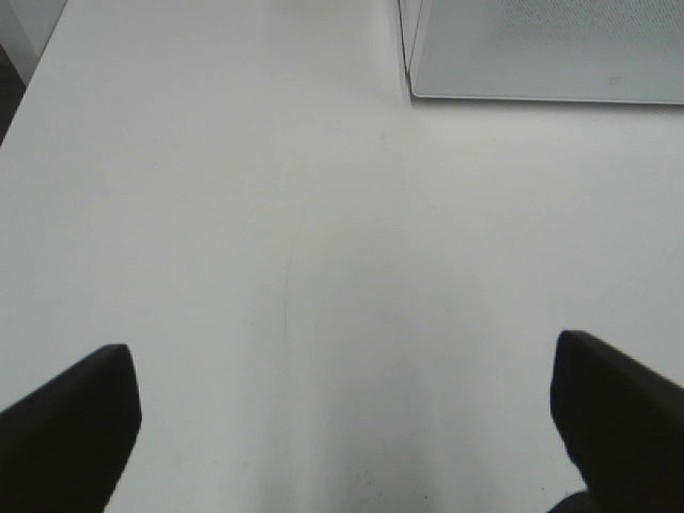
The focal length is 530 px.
[request] What distance separates pixel x=370, y=260 from the camera? (Unit: cm) Just the number.
[reply] 39.2
[request] hey which is further back, pixel x=532, y=496 or pixel x=518, y=152
[reply] pixel x=518, y=152
[request] What is the distance between the camera and pixel x=353, y=156? (Unit: cm) Just the number.
[reply] 44.7
[request] Distance of pixel x=368, y=441 from the lens? (Unit: cm) Just the number.
[reply] 32.1
[request] How distant is pixel x=368, y=441 from pixel x=151, y=344? (Unit: cm) Just the number.
[reply] 15.4
[request] Let me know the depth of pixel x=151, y=344. (Unit: cm) Just the number.
[reply] 35.1
[request] How much distance lies between pixel x=469, y=253 and pixel x=370, y=260, point to point? (Unit: cm) Just the number.
[reply] 7.6
